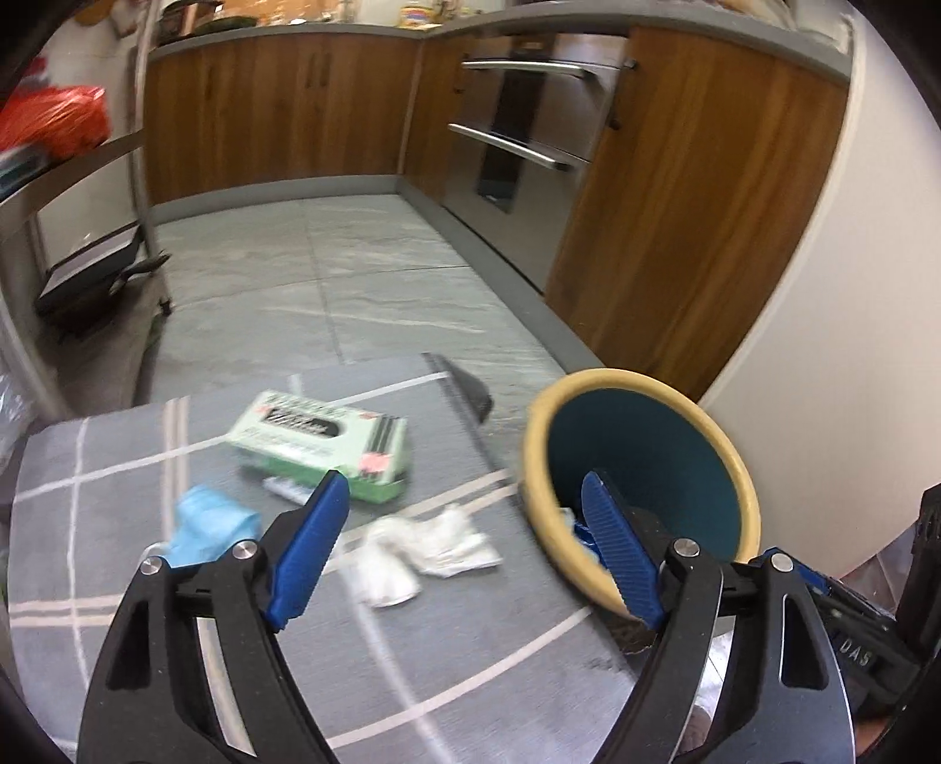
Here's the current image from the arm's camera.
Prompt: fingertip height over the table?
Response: Roughly 127mm

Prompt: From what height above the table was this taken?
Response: Roughly 242mm

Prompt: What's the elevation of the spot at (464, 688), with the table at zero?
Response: Roughly 0mm

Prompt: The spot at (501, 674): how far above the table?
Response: Roughly 0mm

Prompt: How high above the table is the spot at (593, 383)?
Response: Roughly 23mm

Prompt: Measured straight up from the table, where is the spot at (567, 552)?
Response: Roughly 32mm

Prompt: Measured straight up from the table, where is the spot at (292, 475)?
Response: Roughly 18mm

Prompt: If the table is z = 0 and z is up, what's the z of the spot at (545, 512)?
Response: Roughly 32mm

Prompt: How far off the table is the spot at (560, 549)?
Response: Roughly 30mm

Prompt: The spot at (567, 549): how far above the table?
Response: Roughly 33mm

